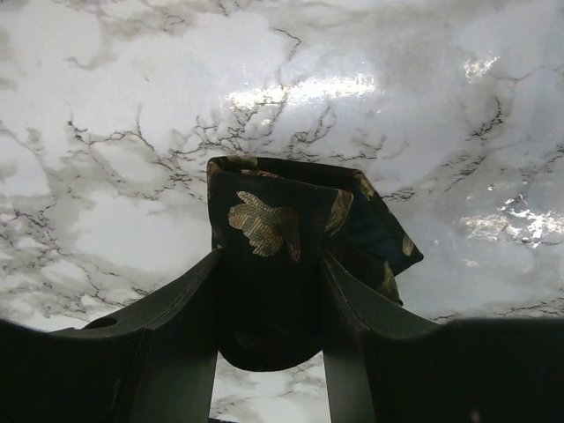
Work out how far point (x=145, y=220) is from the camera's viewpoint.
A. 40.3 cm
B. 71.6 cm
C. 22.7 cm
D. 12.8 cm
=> C
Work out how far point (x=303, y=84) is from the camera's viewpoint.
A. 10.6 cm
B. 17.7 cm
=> B
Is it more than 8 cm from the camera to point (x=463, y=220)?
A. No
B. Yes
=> B
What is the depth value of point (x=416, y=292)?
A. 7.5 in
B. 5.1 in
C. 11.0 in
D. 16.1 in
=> A
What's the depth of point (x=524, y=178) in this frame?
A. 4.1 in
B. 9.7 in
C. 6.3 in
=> C
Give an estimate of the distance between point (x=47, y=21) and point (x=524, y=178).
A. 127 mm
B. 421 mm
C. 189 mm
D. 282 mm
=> D
